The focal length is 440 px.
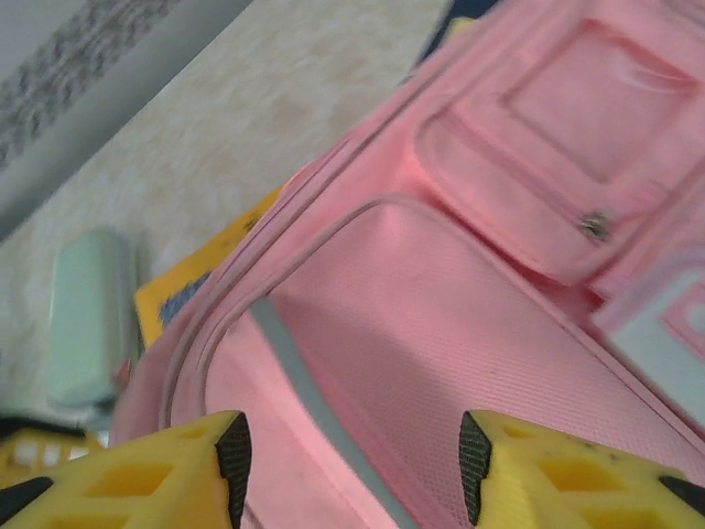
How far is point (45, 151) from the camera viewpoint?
1.963 ft

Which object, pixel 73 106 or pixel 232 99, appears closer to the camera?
pixel 232 99

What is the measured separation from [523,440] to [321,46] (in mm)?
504

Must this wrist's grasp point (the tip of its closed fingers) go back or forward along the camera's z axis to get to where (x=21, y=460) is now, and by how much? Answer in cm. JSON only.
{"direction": "forward", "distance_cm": 8.7}

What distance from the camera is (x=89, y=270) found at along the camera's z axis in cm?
40.9

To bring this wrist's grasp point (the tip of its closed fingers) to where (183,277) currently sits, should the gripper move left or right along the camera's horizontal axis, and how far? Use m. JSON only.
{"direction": "left", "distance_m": 0.158}

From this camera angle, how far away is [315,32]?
504mm

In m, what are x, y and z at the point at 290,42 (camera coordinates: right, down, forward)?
(-0.075, -0.271, 0.515)

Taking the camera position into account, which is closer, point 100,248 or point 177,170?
point 100,248

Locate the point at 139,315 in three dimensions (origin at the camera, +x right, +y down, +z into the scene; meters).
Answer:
(-0.199, 0.043, 0.402)

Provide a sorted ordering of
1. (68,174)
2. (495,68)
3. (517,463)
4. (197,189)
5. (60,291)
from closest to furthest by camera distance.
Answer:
(517,463) → (495,68) → (60,291) → (197,189) → (68,174)

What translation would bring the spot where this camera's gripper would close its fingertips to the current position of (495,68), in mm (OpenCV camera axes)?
(84, -154, 161)

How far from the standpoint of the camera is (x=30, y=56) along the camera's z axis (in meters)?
0.530

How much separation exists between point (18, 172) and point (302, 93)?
0.432 m

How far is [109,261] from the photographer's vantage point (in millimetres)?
416

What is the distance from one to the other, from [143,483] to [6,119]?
674 mm

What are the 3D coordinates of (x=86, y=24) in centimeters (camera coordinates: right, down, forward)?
(-33.8, -31.0, 54.4)

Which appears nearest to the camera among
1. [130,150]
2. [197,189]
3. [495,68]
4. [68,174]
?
[495,68]

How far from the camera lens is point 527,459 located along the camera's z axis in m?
0.069

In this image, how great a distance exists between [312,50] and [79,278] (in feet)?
1.135

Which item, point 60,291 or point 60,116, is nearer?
point 60,291

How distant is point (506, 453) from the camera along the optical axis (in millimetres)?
70

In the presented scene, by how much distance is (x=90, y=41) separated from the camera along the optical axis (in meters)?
0.556

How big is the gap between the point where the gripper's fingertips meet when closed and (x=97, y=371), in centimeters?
35.0

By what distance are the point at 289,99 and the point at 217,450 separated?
45.5 cm

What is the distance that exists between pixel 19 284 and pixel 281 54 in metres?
0.426

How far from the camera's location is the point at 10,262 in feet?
1.821
